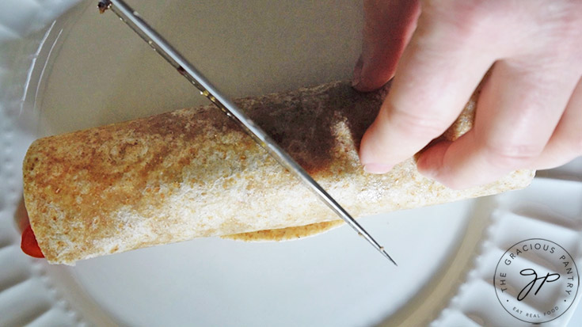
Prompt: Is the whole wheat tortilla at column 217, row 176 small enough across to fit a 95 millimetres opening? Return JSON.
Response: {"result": true}

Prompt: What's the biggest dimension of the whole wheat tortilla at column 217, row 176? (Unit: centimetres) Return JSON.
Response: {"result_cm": 18.5}

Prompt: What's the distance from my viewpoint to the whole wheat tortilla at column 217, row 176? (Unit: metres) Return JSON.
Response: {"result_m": 0.207}

